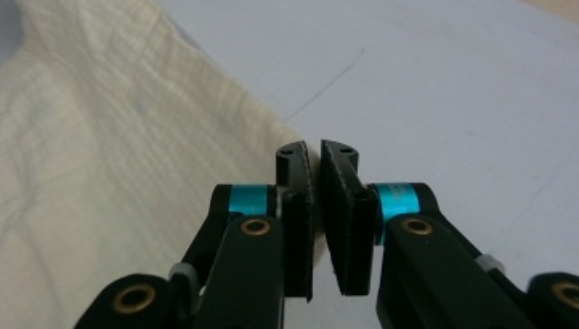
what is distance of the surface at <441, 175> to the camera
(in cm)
Roughly 19.1 cm.
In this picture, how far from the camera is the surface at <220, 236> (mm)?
Roughly 77 mm.
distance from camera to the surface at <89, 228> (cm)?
Roughly 19.0 cm.
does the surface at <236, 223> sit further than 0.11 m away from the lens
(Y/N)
N.
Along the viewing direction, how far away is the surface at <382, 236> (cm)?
Roughly 8.0 cm.
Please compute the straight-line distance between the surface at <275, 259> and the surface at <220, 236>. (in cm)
Roughly 2.0 cm.
